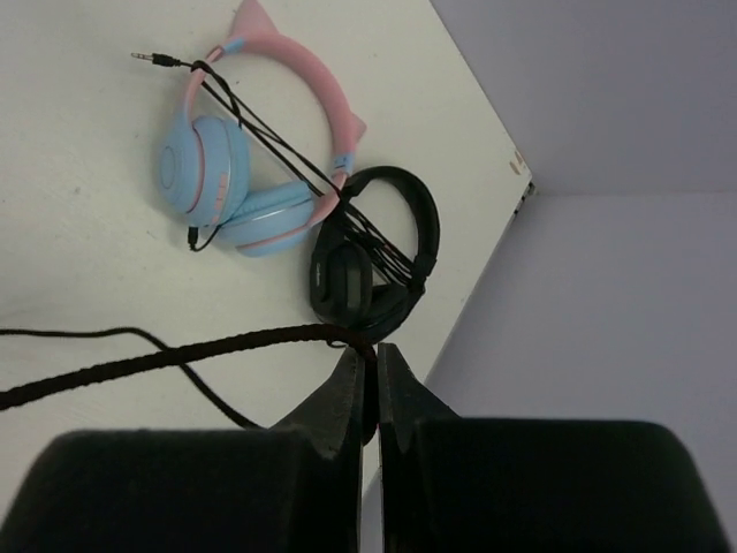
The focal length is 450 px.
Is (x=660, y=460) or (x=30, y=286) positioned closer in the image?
(x=660, y=460)

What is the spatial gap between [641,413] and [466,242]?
300mm

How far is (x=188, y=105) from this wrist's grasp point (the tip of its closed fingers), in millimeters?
291

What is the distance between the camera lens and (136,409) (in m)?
0.40

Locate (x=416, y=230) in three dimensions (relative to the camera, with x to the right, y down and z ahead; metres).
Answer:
(0.053, -0.062, 0.575)

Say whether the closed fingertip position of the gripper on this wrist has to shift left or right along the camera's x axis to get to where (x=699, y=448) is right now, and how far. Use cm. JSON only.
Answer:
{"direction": "right", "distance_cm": 31.8}

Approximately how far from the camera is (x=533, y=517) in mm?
30

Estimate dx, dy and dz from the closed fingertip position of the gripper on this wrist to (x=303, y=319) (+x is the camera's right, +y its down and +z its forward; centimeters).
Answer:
(-7.5, 2.0, 34.3)

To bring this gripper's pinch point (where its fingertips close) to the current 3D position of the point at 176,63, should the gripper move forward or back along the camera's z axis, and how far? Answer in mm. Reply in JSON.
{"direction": "forward", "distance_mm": 196}

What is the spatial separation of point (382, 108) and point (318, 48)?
9.9cm

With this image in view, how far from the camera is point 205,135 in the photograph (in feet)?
1.12

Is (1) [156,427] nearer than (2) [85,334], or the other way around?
(2) [85,334]

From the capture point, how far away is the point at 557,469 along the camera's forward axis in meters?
0.03

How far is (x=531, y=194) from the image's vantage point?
0.75 metres

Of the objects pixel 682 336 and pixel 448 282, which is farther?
pixel 448 282

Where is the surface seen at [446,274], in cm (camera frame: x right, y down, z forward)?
(10.0, -0.7, 62.8)

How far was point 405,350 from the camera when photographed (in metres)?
0.60

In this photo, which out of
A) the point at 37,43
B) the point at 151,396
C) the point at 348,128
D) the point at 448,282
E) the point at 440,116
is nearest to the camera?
the point at 37,43

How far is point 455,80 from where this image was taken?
590 millimetres

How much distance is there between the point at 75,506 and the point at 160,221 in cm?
39.9

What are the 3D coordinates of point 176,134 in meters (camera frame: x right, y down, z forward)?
(-0.150, -0.110, 0.342)

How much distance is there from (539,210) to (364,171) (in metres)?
0.37

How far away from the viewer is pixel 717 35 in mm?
420

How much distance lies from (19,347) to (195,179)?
18.4 cm

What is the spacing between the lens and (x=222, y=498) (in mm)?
31

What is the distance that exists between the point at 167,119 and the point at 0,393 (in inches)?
9.72

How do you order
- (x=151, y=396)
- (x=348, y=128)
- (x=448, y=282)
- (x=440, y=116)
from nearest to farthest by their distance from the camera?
(x=151, y=396), (x=348, y=128), (x=440, y=116), (x=448, y=282)
